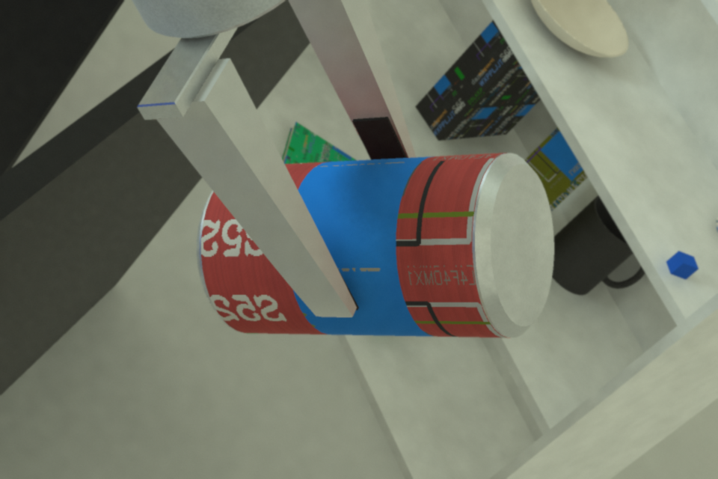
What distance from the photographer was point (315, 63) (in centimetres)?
243.7

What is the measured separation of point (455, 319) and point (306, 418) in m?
1.43

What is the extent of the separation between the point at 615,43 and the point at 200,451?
77.3cm

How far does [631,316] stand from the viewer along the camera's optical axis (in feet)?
6.64

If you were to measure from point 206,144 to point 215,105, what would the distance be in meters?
0.02

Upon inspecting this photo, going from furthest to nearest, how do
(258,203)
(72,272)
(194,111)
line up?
1. (72,272)
2. (258,203)
3. (194,111)

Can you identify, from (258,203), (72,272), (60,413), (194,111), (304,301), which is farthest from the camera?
(60,413)

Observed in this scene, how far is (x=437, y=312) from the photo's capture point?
1.642 feet

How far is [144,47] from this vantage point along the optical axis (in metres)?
2.21

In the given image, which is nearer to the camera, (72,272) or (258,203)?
(258,203)

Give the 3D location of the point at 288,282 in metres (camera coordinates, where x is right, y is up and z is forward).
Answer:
(-0.025, -0.015, 0.502)

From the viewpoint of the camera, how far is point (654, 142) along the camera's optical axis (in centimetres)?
186.6

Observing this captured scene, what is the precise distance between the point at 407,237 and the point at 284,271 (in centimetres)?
4.4

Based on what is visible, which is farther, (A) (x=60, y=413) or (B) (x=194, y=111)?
(A) (x=60, y=413)

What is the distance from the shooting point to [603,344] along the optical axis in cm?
195.8

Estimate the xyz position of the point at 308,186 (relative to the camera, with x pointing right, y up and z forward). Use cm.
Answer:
(-1.9, 1.9, 52.6)

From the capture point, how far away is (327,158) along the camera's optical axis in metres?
2.26

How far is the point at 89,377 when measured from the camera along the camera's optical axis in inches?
68.28

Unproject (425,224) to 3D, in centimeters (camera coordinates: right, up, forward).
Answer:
(2.3, 0.5, 49.3)

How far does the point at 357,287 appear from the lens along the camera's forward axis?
0.51 m

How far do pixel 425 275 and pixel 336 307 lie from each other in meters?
0.04

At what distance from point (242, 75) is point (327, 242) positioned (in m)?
0.77

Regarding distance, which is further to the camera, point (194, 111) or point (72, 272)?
point (72, 272)
